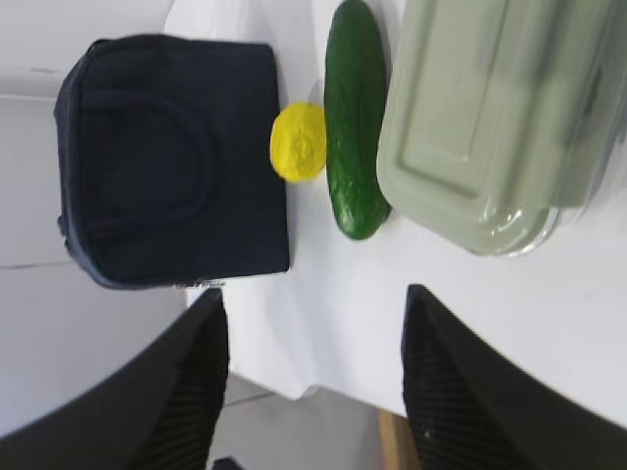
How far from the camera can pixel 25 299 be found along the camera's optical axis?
0.980 metres

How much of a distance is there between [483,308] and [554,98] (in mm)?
140

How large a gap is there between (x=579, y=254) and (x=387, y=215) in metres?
0.123

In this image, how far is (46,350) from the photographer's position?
988 mm

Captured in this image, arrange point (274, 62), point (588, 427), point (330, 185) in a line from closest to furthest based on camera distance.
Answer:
1. point (588, 427)
2. point (330, 185)
3. point (274, 62)

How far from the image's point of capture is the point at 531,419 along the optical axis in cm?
6.7

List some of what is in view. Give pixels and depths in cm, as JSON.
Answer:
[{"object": "lunch box", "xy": [489, 118], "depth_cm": 18.8}]

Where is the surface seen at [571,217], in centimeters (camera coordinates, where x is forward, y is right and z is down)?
(22.3, 11.8, 0.0)

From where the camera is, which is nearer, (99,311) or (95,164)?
(95,164)

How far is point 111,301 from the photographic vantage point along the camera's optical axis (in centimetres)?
105.7

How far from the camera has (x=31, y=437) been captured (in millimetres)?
61

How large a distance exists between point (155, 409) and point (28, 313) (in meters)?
1.079

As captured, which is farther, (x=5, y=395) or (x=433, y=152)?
(x=5, y=395)

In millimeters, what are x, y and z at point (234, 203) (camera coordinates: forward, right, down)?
(429, -72, -13)

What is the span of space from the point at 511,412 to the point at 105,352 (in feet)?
3.647

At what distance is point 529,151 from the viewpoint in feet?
0.569

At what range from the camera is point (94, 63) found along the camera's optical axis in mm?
413

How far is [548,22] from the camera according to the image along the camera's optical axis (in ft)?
0.540
